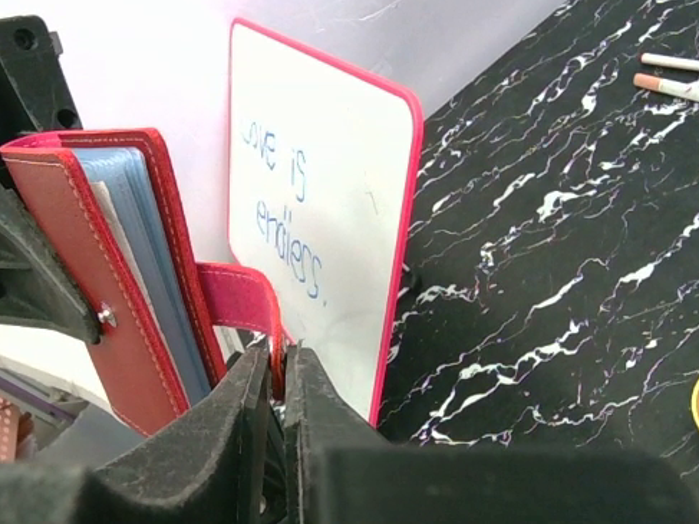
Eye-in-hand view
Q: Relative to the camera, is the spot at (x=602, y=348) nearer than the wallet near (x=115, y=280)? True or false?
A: false
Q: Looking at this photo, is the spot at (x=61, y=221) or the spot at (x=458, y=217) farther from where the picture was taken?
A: the spot at (x=458, y=217)
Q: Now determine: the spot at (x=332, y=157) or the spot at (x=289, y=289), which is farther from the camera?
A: the spot at (x=289, y=289)
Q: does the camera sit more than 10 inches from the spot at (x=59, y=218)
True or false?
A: false
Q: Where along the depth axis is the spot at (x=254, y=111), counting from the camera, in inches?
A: 26.8 inches
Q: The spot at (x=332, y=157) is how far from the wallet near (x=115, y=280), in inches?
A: 14.6 inches
